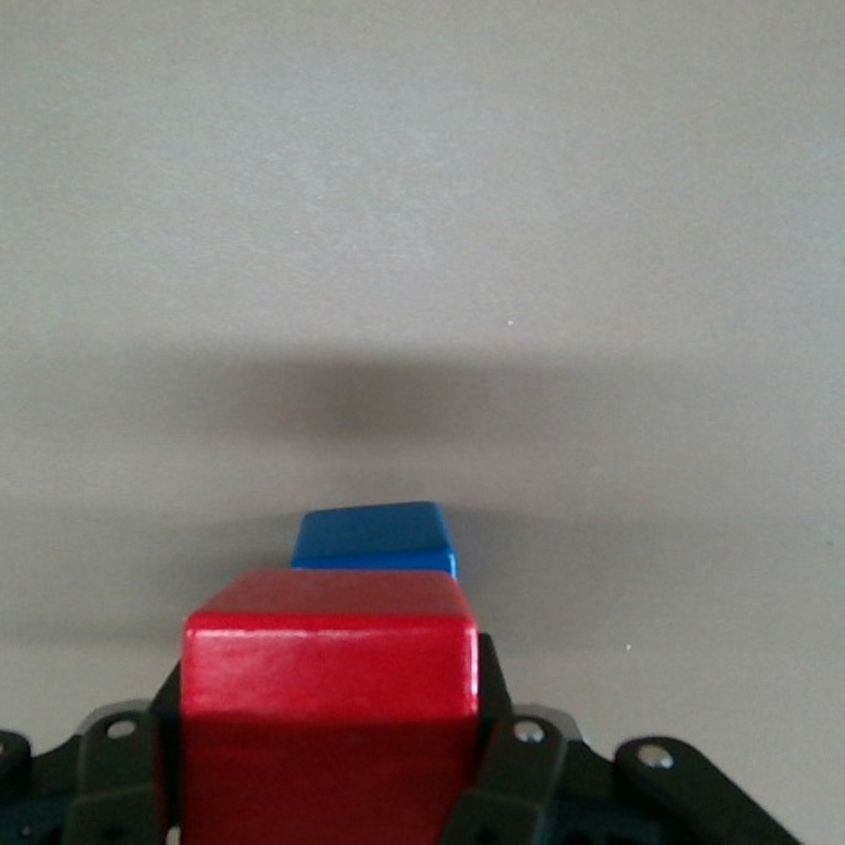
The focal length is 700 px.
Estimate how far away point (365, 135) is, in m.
0.23
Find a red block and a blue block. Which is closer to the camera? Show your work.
Red block: at (331, 682), depth ≈ 11.9 cm
Blue block: at (379, 535), depth ≈ 22.1 cm
Comparison: 11.9 < 22.1
Closer: red block
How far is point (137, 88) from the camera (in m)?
0.22
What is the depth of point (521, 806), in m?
0.09
